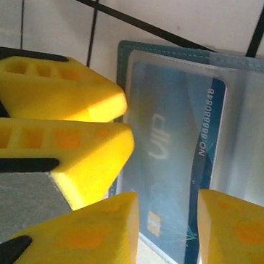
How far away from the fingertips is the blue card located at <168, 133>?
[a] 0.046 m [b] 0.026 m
a
